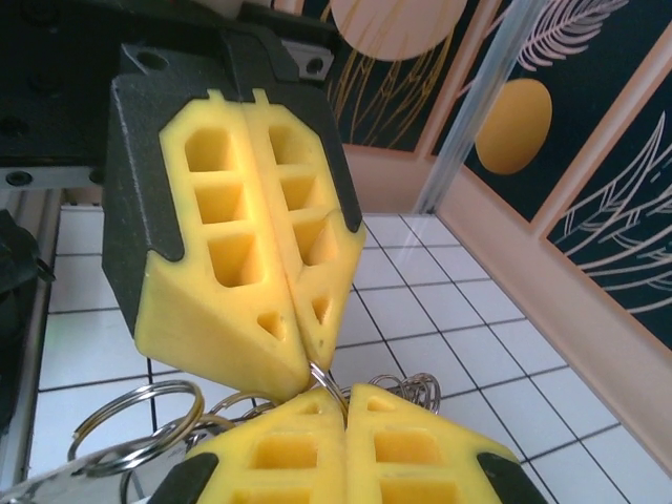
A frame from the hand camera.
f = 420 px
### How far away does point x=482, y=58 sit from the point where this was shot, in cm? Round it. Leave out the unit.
78

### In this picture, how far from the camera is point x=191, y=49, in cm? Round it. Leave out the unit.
10

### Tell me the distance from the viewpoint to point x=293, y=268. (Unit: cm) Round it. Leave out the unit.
9

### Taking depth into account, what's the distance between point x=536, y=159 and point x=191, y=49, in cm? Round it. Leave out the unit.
77

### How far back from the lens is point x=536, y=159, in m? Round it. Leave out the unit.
0.74

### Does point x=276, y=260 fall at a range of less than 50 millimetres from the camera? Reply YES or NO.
NO

